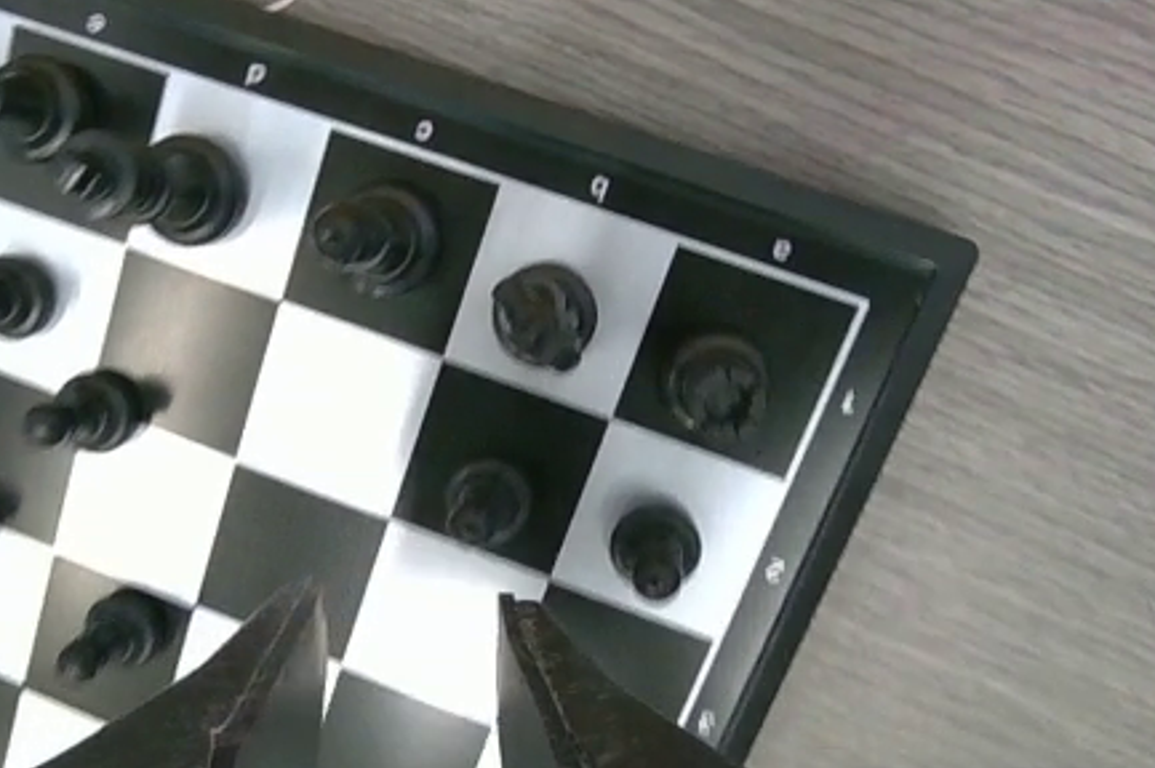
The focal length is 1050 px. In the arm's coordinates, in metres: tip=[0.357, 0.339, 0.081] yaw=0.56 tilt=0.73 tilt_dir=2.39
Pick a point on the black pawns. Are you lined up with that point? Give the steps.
Black pawns: pixel (489, 497)
Where the gripper would land if lowered vertically: (462, 550)
Error right in the image ≈ 0.005 m
Error up in the image ≈ 0.010 m
Image right, in the arm's axes = (cos(yaw), sin(yaw)) = (cos(0.56), sin(0.56)) = (0.847, 0.531)
Image up, in the arm's axes = (-sin(yaw), cos(yaw)) = (-0.531, 0.847)
Move = error right × image right + error up × image up = 0.005 × (0.847, 0.531) + 0.010 × (-0.531, 0.847) = (-0.001, 0.011) m
Goal = tip + move = (0.357, 0.339) + (-0.001, 0.011) = (0.356, 0.350) m
Length of the move = √((-0.001)² + 0.011²) = 0.011 m
Lined up (within 0.02 m)? 0.011 < 0.02, so yes
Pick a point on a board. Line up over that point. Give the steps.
Board: pixel (345, 412)
Where the gripper would land if lowered vertically: (462, 550)
Error right in the image ≈ -0.022 m
Error up in the image ≈ 0.025 m
Image right, in the arm's axes = (cos(yaw), sin(yaw)) = (cos(0.56), sin(0.56)) = (0.847, 0.531)
Image up, in the arm's axes = (-sin(yaw), cos(yaw)) = (-0.531, 0.847)
Move = error right × image right + error up × image up = -0.022 × (0.847, 0.531) + 0.025 × (-0.531, 0.847) = (-0.032, 0.009) m
Goal = tip + move = (0.357, 0.339) + (-0.032, 0.009) = (0.325, 0.348) m
Length of the move = √((-0.032)² + 0.009²) = 0.033 m
Already lined up (within 0.02 m)? 0.033 ≥ 0.02, so no
